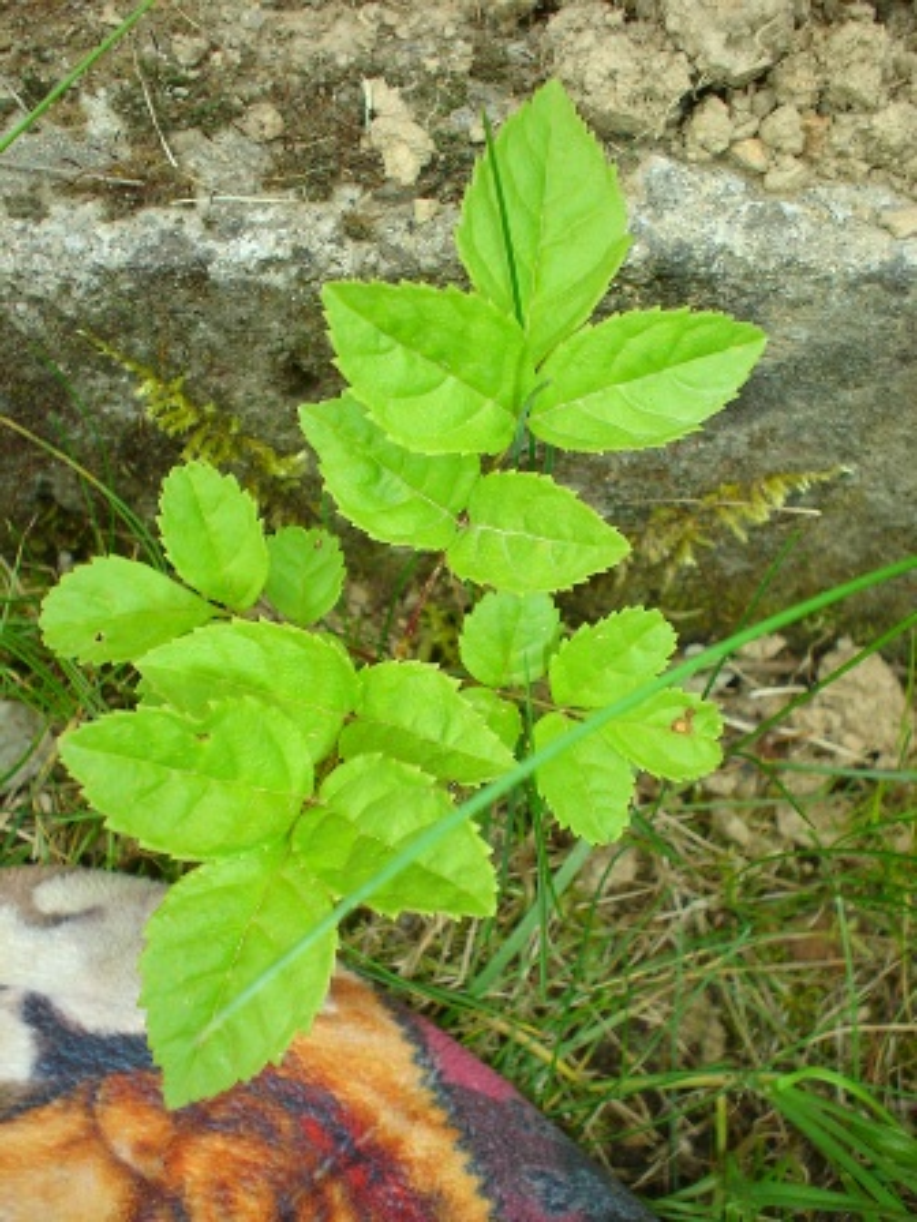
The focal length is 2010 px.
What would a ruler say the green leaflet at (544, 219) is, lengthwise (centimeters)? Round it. about 5 centimeters
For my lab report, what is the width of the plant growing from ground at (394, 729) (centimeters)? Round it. about 10 centimeters
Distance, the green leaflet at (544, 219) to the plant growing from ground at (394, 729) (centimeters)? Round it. about 9 centimeters
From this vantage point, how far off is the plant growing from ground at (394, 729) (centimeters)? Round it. about 35 centimeters
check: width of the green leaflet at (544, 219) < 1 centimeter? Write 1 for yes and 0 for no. 0
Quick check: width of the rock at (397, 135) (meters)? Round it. about 0.01 meters
